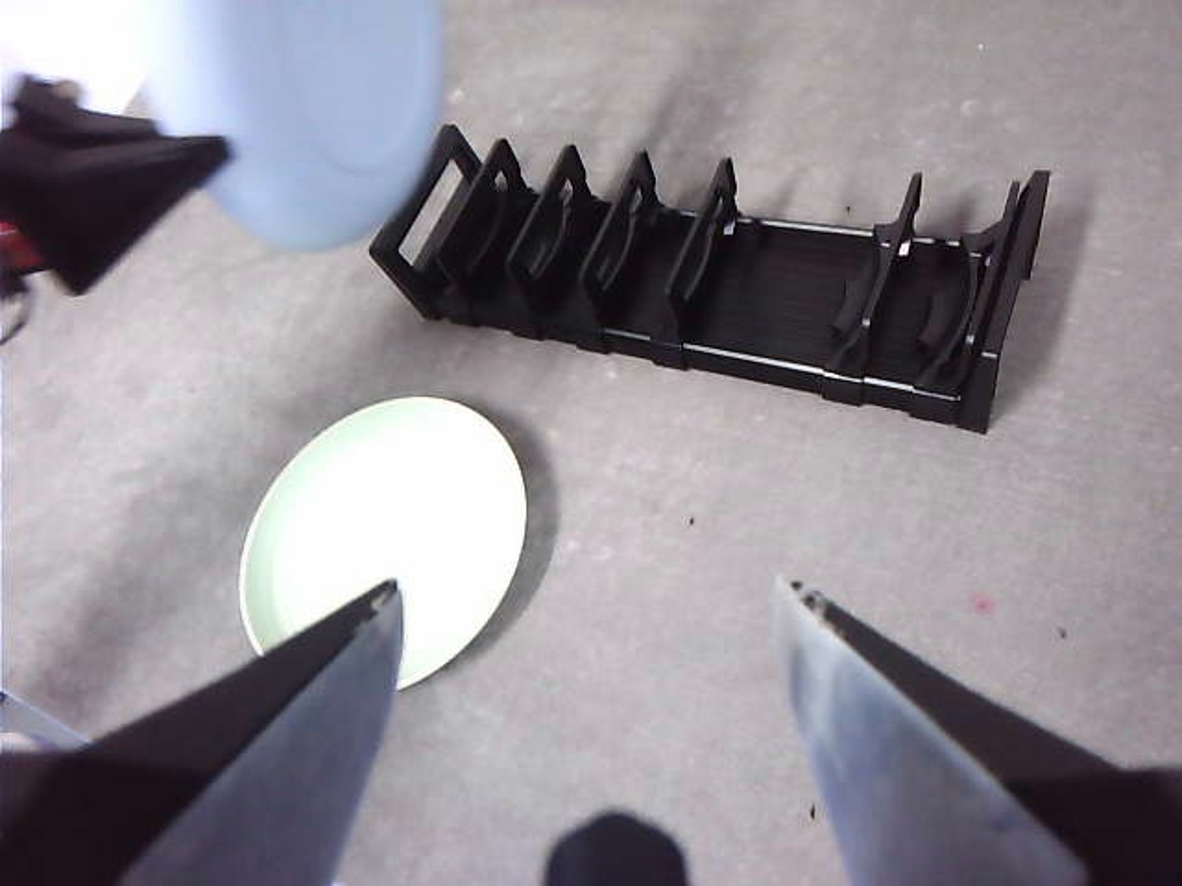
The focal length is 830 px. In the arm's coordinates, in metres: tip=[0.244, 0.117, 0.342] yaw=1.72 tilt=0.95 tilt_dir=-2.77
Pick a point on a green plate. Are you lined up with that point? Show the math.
Green plate: pixel (390, 536)
Where the gripper would land if it went straight down: (793, 835)
Offset right in the image ≈ -0.240 m
Offset up in the image ≈ 0.182 m
Image right, in the arm's axes = (cos(yaw), sin(yaw)) = (cos(1.72), sin(1.72)) = (-0.149, 0.989)
Image up, in the arm's axes = (-sin(yaw), cos(yaw)) = (-0.989, -0.149)
Move = offset right × image right + offset up × image up = -0.240 × (-0.149, 0.989) + 0.182 × (-0.989, -0.149) = (-0.144, -0.264) m
New position = tip + move = (0.244, 0.117) + (-0.144, -0.264) = (0.100, -0.147) m
Distance to move = √((-0.144)² + (-0.264)²) = 0.301 m
Lined up (within 0.02 m)? 0.301 ≥ 0.02, so no
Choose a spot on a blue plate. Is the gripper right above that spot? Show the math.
Blue plate: pixel (316, 111)
Where the gripper would land if it went straight down: (793, 835)
Offset right in the image ≈ -0.155 m
Offset up in the image ≈ 0.266 m
Image right, in the arm's axes = (cos(yaw), sin(yaw)) = (cos(1.72), sin(1.72)) = (-0.149, 0.989)
Image up, in the arm's axes = (-sin(yaw), cos(yaw)) = (-0.989, -0.149)
Move = offset right × image right + offset up × image up = -0.155 × (-0.149, 0.989) + 0.266 × (-0.989, -0.149) = (-0.240, -0.193) m
New position = tip + move = (0.244, 0.117) + (-0.240, -0.193) = (0.004, -0.076) m
Distance to move = √((-0.240)² + (-0.193)²) = 0.308 m
Lined up (within 0.02 m)? 0.308 ≥ 0.02, so no
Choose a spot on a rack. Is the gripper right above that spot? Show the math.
Rack: pixel (739, 298)
Where the gripper would land if it went straight down: (793, 835)
Offset right in the image ≈ 0.002 m
Offset up in the image ≈ 0.311 m
Image right, in the arm's axes = (cos(yaw), sin(yaw)) = (cos(1.72), sin(1.72)) = (-0.149, 0.989)
Image up, in the arm's axes = (-sin(yaw), cos(yaw)) = (-0.989, -0.149)
Move = offset right × image right + offset up × image up = 0.002 × (-0.149, 0.989) + 0.311 × (-0.989, -0.149) = (-0.308, -0.044) m
New position = tip + move = (0.244, 0.117) + (-0.308, -0.044) = (-0.064, 0.073) m
Distance to move = √((-0.308)² + (-0.044)²) = 0.311 m
Lined up (within 0.02 m)? 0.311 ≥ 0.02, so no
